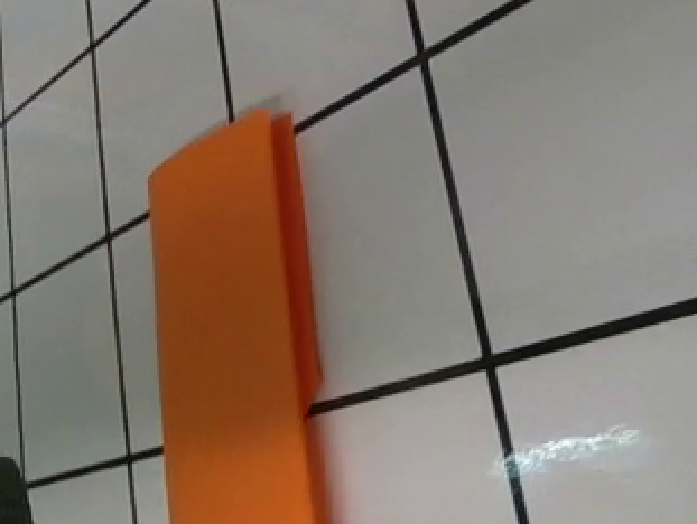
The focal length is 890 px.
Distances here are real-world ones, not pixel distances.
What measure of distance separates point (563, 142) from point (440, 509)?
0.12 m

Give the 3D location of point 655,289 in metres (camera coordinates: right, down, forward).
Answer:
(0.079, 0.007, 0.225)

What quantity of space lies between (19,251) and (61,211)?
5.0 centimetres

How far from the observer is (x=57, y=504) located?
1.445 ft

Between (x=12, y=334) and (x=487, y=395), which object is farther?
(x=12, y=334)

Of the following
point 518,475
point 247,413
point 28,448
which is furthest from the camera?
point 28,448

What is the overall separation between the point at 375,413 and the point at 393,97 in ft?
0.34

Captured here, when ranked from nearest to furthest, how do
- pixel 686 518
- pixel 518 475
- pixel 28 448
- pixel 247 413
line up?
1. pixel 686 518
2. pixel 518 475
3. pixel 247 413
4. pixel 28 448

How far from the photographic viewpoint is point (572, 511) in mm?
241

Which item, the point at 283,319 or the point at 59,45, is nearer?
the point at 283,319

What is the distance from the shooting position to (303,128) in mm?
325

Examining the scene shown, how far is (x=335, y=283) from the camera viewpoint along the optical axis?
1.018 ft

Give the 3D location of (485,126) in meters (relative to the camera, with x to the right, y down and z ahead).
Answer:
(0.042, -0.041, 0.265)

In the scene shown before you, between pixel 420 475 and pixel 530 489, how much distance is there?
0.04m

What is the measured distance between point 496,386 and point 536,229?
47 mm

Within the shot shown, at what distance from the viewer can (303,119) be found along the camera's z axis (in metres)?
0.33

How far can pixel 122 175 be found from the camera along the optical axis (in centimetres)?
41.4

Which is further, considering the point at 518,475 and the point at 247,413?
the point at 247,413

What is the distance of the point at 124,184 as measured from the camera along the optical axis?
41.3 cm

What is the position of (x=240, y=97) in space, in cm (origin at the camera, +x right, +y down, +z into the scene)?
(-4.3, -6.6, 35.2)

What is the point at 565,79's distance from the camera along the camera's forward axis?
0.25m

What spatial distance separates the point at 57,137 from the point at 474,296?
0.28m

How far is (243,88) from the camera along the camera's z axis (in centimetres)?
35.1
